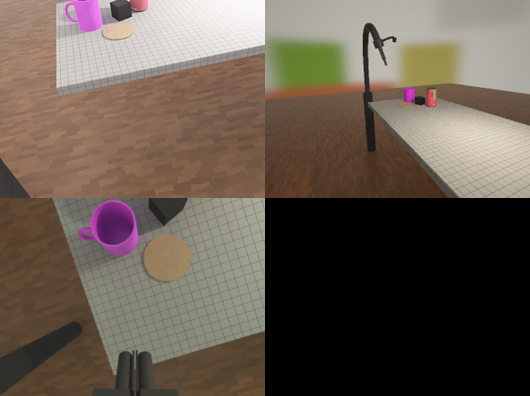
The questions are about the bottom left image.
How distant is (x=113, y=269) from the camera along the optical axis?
42.0cm

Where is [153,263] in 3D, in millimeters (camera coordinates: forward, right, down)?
(409, 47, -74)

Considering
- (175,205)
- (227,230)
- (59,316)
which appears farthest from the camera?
(59,316)

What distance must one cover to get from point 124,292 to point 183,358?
0.77m

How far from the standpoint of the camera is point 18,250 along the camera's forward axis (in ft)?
3.48

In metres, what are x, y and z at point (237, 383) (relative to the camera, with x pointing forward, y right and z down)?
(1.019, 0.578, 0.479)

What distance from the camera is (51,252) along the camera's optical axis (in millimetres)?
1046

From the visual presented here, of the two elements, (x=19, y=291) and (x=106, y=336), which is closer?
(x=106, y=336)

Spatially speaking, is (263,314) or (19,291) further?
(19,291)

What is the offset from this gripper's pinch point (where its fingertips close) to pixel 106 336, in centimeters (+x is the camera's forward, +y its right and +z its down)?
(28.0, -6.3, 4.2)

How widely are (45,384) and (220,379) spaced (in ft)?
3.29

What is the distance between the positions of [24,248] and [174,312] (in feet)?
3.30

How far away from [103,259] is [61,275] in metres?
0.71

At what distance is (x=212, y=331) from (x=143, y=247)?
0.798ft

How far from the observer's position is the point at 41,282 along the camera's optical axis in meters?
1.06

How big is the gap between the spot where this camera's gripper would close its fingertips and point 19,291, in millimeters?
1136

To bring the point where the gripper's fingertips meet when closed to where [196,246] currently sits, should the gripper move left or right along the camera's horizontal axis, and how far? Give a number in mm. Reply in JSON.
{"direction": "right", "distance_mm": 136}

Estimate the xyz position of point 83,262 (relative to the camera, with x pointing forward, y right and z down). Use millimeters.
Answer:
(424, -111, -80)

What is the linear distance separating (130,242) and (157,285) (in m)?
0.12

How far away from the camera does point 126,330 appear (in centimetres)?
42.7

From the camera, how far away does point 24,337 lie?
109.0cm

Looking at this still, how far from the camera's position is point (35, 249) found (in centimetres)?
105.2

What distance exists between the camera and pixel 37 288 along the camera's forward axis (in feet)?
3.50

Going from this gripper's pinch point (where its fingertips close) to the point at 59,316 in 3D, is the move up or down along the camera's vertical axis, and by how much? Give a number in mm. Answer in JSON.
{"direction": "down", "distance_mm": 65}

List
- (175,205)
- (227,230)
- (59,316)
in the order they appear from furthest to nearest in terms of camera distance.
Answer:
1. (59,316)
2. (227,230)
3. (175,205)

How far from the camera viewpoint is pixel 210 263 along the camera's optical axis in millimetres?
404

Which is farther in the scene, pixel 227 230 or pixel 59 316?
pixel 59 316
